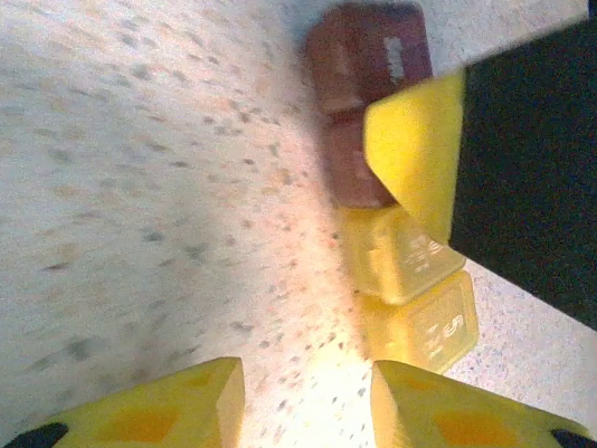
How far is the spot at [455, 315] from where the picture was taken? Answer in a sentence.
It's about 14.4 cm away.
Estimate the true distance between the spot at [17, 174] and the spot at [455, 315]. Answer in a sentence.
That's roughly 12.9 cm.
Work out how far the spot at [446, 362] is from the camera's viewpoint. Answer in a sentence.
I'd estimate 14.1 cm.
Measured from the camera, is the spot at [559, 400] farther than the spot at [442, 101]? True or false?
true
